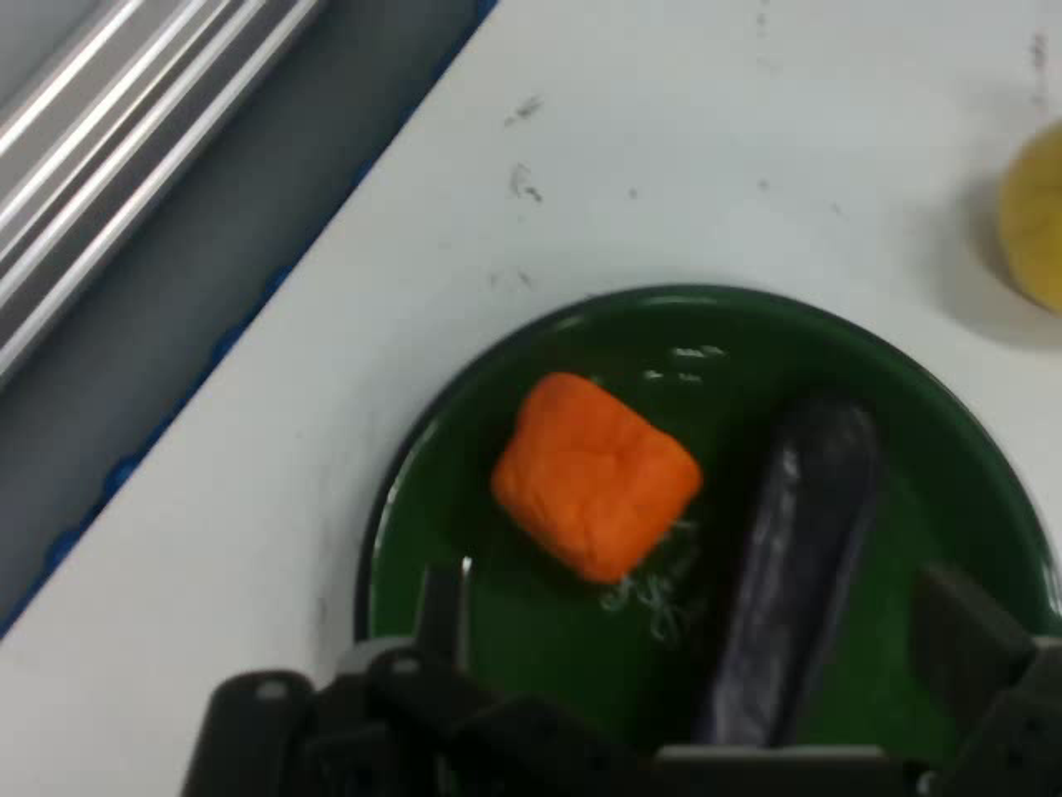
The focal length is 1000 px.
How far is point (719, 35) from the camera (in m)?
0.42
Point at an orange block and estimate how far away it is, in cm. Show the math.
Position in the image: (594, 482)
Edge pixels: (517, 426), (664, 534)
Span in pixels = √((664 − 517)² + (534 − 426)²) = 182 px
Real span ≈ 5.8 cm
Distance = focal length × real span ÷ span in pixels = 1000 × 5.8 ÷ 182 = 31.9 cm
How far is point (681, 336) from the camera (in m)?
0.36
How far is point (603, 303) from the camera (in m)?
0.35
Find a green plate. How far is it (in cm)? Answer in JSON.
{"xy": [709, 361], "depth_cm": 36.2}
